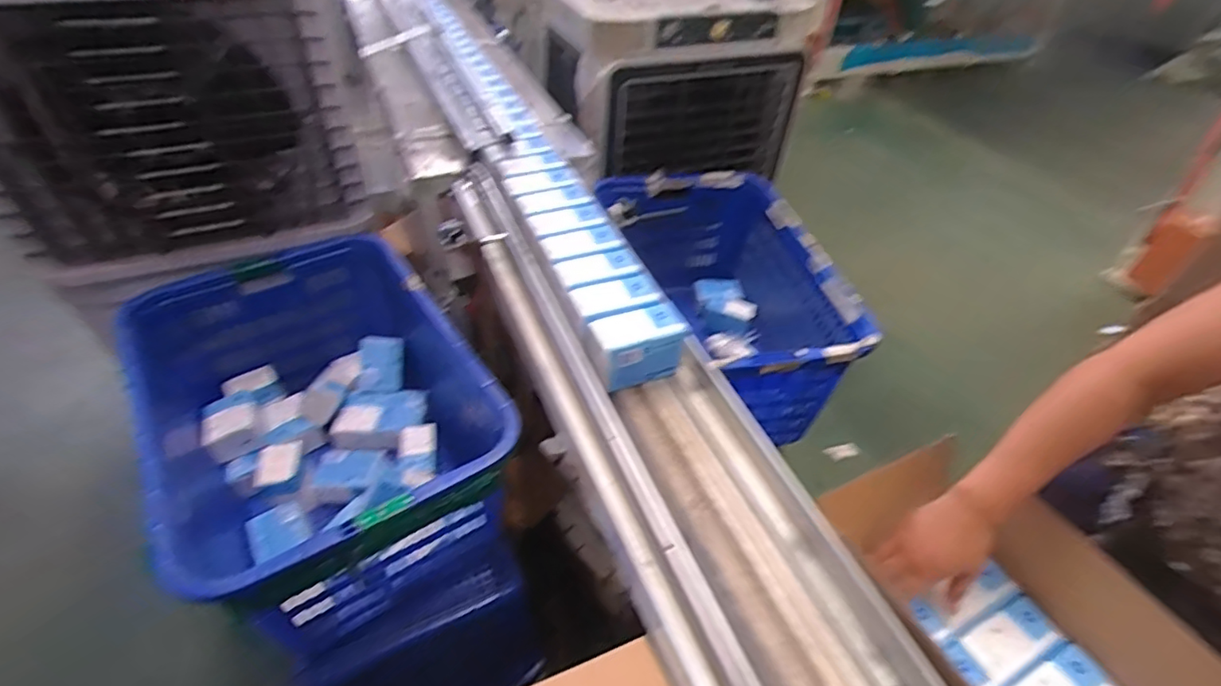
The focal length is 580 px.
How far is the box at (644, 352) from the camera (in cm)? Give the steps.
Opposite edges: (589, 356), (689, 329)
Actual size ≈ 14.5 cm
Size in pixels = √((689 - 589)² + (356 - 329)²) = 104 px
Depth = focal length · actual size / size in pixels = 580 · 14.5 / 104 = 80.9 cm
